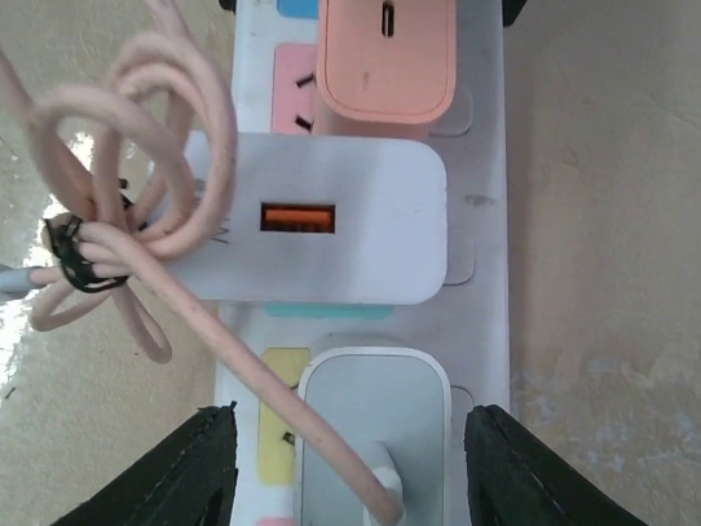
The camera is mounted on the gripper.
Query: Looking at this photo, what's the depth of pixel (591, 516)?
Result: 6.0cm or so.
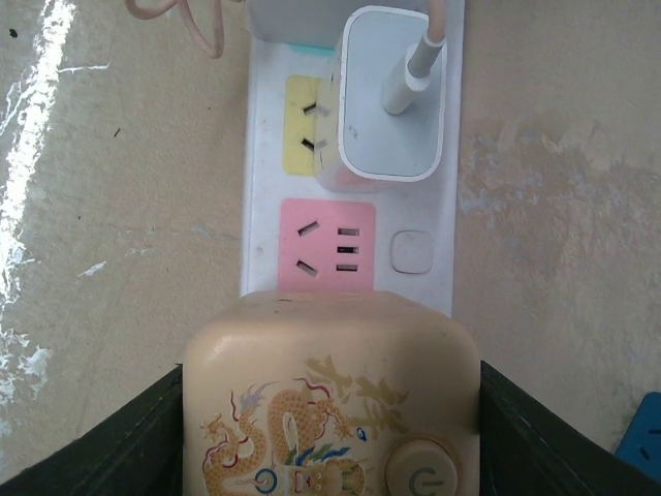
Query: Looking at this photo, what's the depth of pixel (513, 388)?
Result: 7.9cm or so.
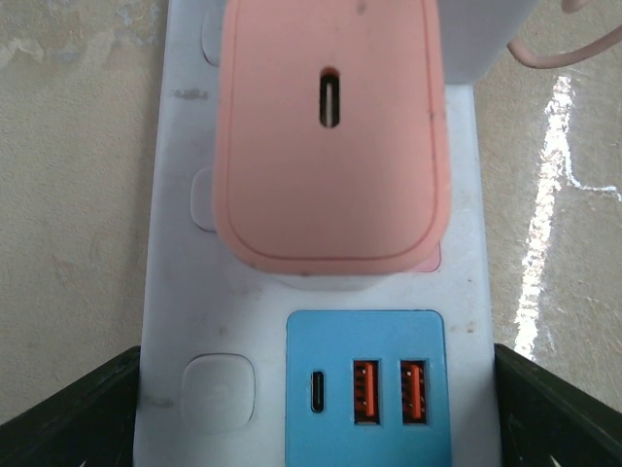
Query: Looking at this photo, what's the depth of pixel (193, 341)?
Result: 8.0cm or so.
